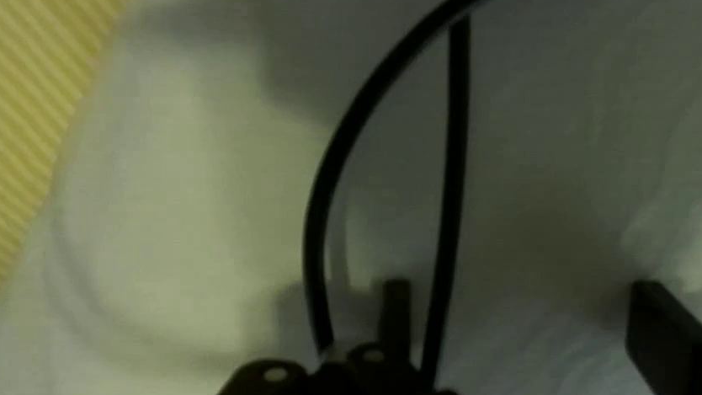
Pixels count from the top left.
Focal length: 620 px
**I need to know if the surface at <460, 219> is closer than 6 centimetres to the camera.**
No

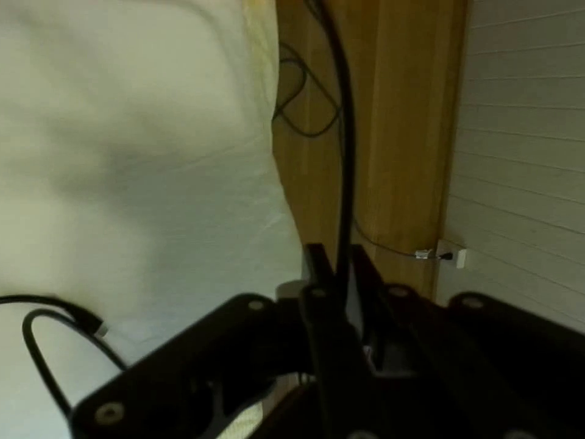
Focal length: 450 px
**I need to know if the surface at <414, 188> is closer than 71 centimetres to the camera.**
No

